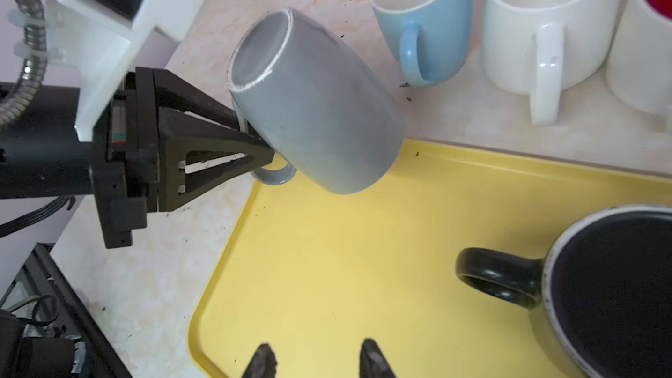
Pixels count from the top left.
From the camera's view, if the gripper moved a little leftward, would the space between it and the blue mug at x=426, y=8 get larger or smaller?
Larger

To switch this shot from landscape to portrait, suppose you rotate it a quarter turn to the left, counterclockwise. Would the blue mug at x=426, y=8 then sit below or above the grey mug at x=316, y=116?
Above

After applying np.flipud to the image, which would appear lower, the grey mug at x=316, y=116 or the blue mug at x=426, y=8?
The blue mug

